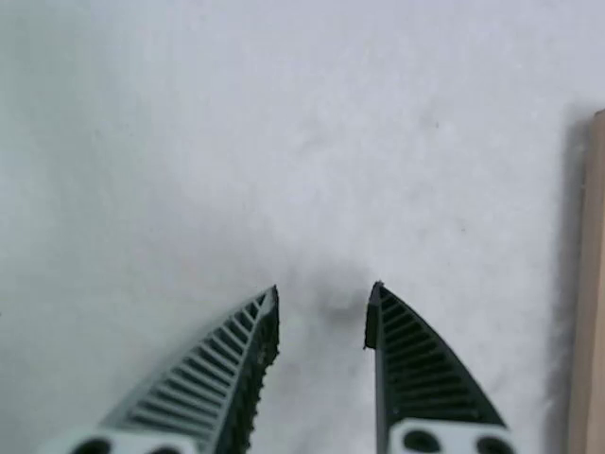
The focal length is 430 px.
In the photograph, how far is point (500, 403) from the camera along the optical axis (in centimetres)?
12.5

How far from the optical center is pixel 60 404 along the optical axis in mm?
132

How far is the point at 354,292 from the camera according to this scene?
0.418ft

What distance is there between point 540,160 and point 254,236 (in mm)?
87

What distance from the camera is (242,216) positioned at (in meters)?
0.129

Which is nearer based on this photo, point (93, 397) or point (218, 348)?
point (218, 348)

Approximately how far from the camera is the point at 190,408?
82 mm

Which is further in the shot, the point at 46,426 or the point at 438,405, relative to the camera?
the point at 46,426

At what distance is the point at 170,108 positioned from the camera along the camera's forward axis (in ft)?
0.428

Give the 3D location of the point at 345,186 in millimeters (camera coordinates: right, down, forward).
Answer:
(13, -12, 128)

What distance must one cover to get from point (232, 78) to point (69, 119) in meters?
0.052

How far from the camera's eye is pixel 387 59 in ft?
0.418

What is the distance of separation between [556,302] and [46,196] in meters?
0.156

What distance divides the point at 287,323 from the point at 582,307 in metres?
0.085

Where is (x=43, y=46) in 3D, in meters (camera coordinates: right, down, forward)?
(-0.081, -0.056, 0.133)

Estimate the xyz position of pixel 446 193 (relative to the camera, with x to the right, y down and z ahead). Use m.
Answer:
(0.043, -0.010, 0.126)

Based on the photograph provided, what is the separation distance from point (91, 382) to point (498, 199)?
13.4 cm

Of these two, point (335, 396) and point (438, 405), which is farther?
point (335, 396)

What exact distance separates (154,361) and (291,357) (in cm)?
4.2

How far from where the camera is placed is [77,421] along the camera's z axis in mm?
132

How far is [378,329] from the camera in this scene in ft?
0.344
